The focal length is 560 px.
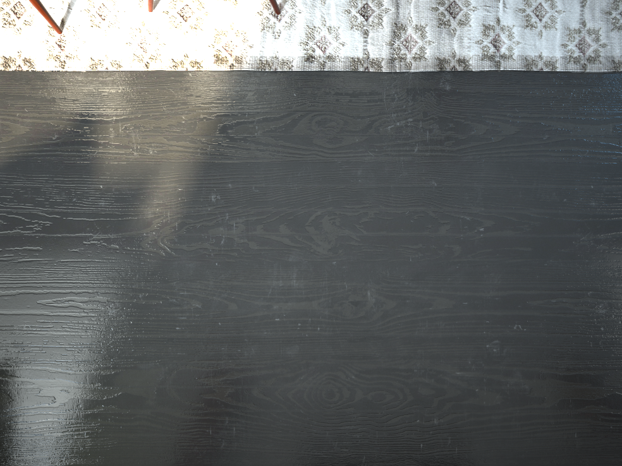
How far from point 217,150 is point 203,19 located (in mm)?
402

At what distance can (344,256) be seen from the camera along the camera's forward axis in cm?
171

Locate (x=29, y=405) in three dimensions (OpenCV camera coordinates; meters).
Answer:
(-0.86, 0.53, 1.71)

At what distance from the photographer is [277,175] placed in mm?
1714

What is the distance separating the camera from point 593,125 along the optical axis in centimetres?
171

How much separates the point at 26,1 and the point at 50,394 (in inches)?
47.3

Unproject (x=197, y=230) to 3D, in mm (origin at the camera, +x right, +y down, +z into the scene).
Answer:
(-347, -7, 1713)

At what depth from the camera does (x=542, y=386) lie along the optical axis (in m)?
1.71

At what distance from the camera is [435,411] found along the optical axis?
5.62 ft

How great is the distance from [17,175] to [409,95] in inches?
48.1

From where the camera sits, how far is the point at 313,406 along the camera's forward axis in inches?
67.4

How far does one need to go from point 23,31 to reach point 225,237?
2.88 feet

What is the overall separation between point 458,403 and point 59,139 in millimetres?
1463

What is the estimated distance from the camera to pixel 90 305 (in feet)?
5.62

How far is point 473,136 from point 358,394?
865mm

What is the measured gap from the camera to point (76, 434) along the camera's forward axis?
1.71 meters

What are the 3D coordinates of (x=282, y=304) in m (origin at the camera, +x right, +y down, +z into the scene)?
(-0.09, 0.22, 1.71)

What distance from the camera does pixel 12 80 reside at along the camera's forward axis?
1.71 metres
